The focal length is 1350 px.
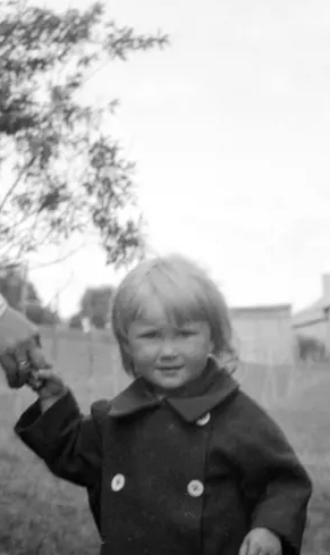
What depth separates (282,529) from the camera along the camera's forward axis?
271 cm

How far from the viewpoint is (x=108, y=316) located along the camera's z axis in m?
3.16

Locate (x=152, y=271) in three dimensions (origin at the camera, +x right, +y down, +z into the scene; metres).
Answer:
(-0.03, -0.01, 2.91)

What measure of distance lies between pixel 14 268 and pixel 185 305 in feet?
6.71

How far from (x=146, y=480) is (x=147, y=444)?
8 centimetres

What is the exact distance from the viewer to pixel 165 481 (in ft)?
9.29

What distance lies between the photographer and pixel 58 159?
4.70 metres

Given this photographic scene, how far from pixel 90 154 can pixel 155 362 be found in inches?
70.2

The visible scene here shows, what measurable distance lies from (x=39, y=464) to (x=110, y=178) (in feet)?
8.20

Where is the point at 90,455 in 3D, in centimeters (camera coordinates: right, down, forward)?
(-16, 39, 293)

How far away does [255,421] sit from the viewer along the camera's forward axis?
9.40 feet

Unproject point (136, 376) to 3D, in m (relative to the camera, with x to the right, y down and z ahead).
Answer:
(-0.06, 0.22, 2.98)

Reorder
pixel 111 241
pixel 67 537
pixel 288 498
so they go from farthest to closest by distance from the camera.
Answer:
1. pixel 67 537
2. pixel 111 241
3. pixel 288 498

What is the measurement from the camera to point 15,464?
6.38 metres

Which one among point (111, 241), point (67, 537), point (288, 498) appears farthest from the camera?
point (67, 537)

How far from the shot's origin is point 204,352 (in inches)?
115

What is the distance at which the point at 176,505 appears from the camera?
2.81 metres

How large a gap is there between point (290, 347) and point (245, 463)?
5.29 ft

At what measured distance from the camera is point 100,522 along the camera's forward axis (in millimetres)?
2898

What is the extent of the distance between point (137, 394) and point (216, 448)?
216mm

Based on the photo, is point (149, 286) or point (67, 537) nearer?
point (149, 286)

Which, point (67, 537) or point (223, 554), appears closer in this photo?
point (223, 554)

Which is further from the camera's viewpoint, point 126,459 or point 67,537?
point 67,537
